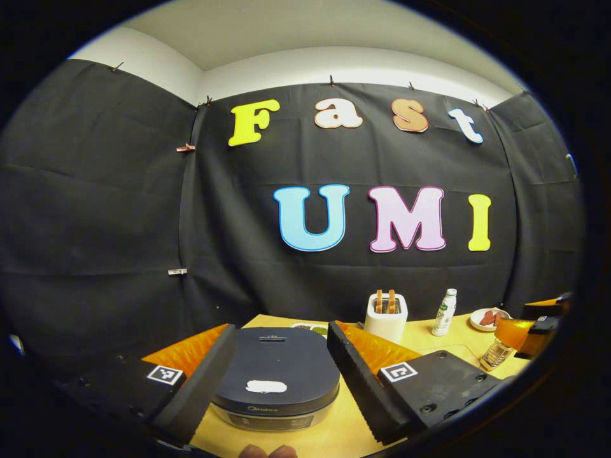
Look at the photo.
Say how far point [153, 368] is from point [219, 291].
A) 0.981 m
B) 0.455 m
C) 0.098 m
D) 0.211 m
A
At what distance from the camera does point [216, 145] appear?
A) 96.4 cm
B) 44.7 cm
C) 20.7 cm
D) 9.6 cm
A
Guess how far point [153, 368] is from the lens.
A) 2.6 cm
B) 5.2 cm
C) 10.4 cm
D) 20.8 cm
B
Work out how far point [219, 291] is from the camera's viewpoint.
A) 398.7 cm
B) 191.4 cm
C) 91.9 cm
C
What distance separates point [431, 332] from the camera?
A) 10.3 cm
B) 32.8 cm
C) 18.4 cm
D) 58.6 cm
D
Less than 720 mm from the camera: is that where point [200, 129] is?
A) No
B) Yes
A
